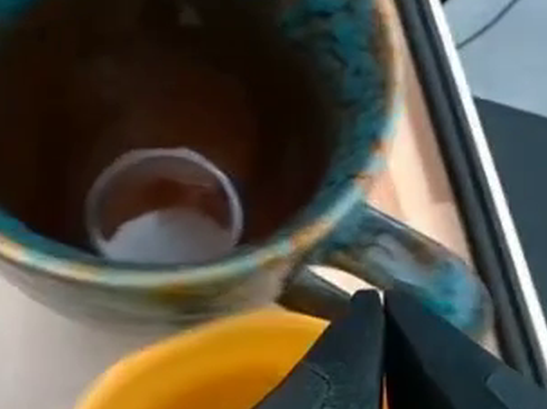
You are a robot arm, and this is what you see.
For the point at (381, 354) and the orange mug at (210, 379), which is farther from the camera?
Answer: the orange mug at (210, 379)
Report the depth value at the point at (421, 51). A rough figure will do.
Answer: around 44 cm
Give the 3D distance separating the point at (493, 127) and the orange mug at (210, 379). A rough figure will do.
Answer: around 146 cm
Which has the larger depth value, the point at (484, 253) or the point at (493, 127)?
Answer: the point at (493, 127)
Depth to the point at (2, 289), please. A rough figure will do.
Answer: around 20 cm
If you measured straight from the point at (381, 354) to the point at (421, 51) with a ruler, what would you get? A rough figure will do.
Answer: around 40 cm
how far away is the point at (486, 9) from the camera in this shot
A rough figure will do.
Answer: around 160 cm
Please tell me the depth of the point at (470, 26) as seen from the camera. A rough figure will do.
Answer: around 157 cm
